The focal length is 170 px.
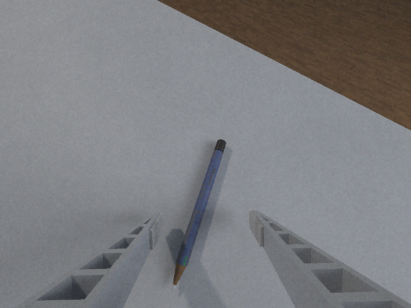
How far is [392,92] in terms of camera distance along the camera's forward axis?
1.208 meters

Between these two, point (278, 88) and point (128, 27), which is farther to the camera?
point (128, 27)

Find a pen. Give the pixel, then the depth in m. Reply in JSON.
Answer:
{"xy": [197, 212], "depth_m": 0.136}

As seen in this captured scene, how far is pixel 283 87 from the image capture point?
208 mm

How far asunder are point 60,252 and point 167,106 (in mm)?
157

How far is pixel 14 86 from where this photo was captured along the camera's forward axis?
0.190 metres

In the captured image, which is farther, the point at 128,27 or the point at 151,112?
the point at 128,27

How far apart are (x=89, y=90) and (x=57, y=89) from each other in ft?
0.115

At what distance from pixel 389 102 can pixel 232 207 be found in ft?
5.447

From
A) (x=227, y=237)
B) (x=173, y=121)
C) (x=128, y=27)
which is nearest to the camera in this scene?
(x=227, y=237)

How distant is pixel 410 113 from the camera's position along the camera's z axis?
1.135 meters

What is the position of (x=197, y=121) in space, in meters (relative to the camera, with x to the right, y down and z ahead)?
(-0.009, -0.035, 0.182)

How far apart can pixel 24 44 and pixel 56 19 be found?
60mm

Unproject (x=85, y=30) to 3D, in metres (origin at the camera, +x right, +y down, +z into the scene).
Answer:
(-0.167, -0.172, 0.236)

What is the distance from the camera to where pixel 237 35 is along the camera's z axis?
4.566 feet

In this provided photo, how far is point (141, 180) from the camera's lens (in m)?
0.153

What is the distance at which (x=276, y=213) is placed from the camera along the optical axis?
14.7 centimetres

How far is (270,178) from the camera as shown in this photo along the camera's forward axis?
160mm
